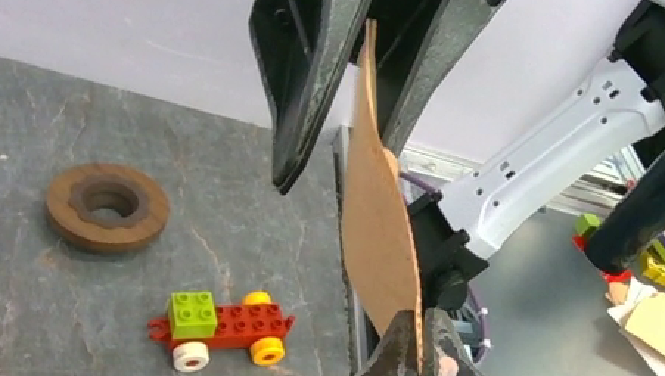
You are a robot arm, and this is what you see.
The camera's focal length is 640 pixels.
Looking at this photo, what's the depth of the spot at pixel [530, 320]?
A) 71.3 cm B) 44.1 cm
A
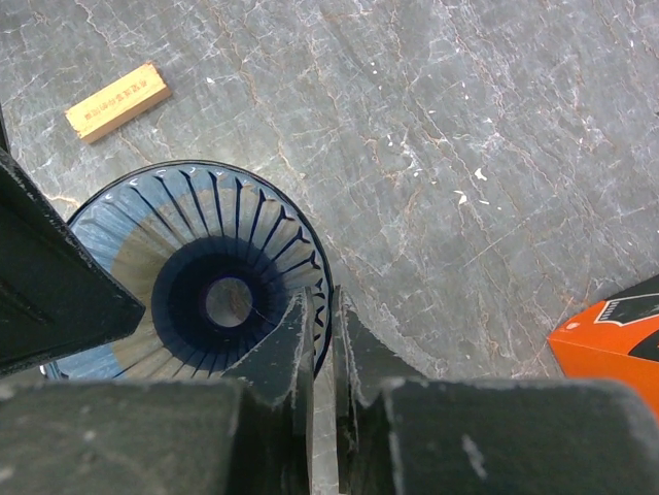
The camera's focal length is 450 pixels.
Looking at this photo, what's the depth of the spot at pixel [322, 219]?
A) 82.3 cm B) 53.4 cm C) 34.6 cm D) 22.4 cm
C
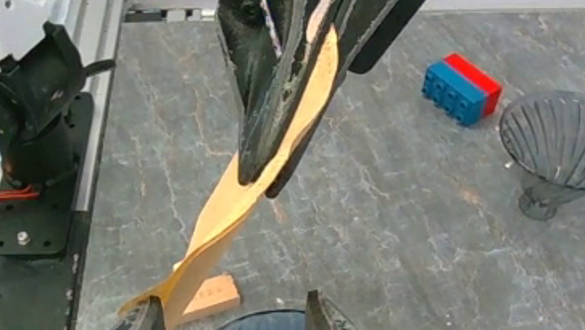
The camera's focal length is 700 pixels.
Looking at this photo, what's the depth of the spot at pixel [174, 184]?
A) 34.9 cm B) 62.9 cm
B
